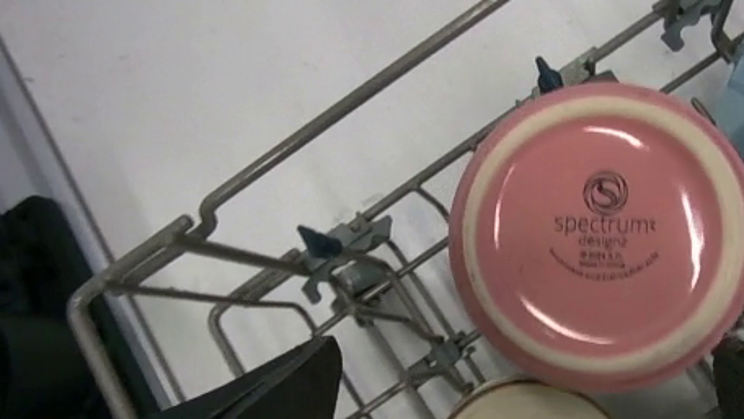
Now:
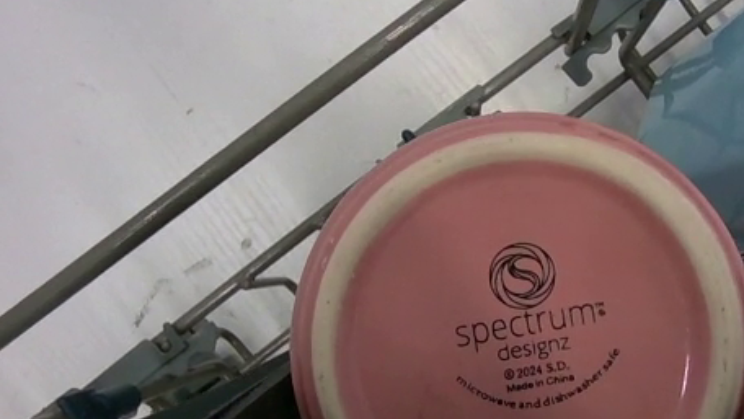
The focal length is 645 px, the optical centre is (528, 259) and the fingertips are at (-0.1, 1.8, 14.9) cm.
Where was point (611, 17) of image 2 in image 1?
out of view
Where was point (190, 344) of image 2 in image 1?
[373, 228]
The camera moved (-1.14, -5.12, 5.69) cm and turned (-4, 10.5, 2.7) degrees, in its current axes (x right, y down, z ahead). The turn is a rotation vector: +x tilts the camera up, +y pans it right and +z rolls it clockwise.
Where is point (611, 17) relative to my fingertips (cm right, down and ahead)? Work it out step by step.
Match in image 1: out of view, so can't triangulate
Depth ≈ 19.3 cm
Right of the camera = (x - centre x) · depth / focal length = (611 - 528) · 19.3 / 645 = 2.5 cm
Down from the camera = (y - centre y) · depth / focal length = (17 - 259) · 19.3 / 645 = -7.2 cm
Offset = (right, down, depth) - fingertips = (2.5, -7.2, 19.3) - (-0.1, 1.8, 14.9) = (2.6, -9.0, 4.4) cm
Between the fingers? no
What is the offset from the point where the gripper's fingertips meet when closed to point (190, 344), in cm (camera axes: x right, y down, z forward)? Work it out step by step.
Match in image 1: (373, 228)
Lens distortion: small
Without the rotation = (373, 228) rotated by (4, -10.5, -2.7) degrees = (237, 190)
Shift in y = 190 - 344 = -154 px
Pixels from centre = 190 - 259 = -69 px
Depth = (focal length · move down - pixels from centre · move ahead) / shift = (645 · (-5.12) - (-69) · 5.69) / (-154) = (-3302.4 - (-392.61)) / (-154) = -2909.79 / (-154) = 18.9 cm
Right of the camera = (x - centre x) · depth / focal length = (190 - 528) · 18.9 / 645 = -9.9 cm
Down from the camera = (y - centre y) · depth / focal length = (344 - 259) · 18.9 / 645 = 2.5 cm
Offset = (right, down, depth) - fingertips = (-9.9, 2.5, 18.9) - (-0.1, 1.8, 14.9) = (-9.8, 0.7, 4.0) cm
Between the fingers? no
